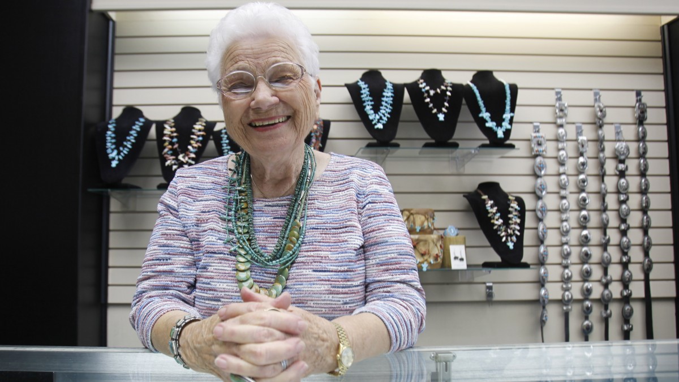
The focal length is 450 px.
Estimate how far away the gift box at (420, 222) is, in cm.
235.2
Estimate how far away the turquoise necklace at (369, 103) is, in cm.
242.6
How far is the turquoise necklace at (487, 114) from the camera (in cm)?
244.9
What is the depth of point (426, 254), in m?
2.322
